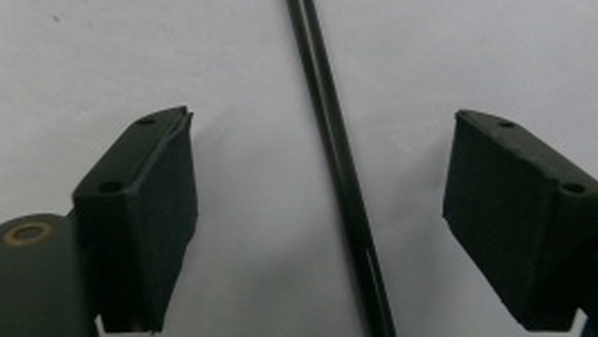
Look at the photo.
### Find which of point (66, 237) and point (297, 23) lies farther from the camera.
Point (297, 23).

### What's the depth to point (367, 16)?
About 11.4 centimetres.

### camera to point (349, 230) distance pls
About 11.4 centimetres.

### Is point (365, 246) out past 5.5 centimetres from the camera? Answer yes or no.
Yes.

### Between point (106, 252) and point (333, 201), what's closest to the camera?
Point (106, 252).

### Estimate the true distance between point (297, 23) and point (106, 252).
About 6.8 centimetres.

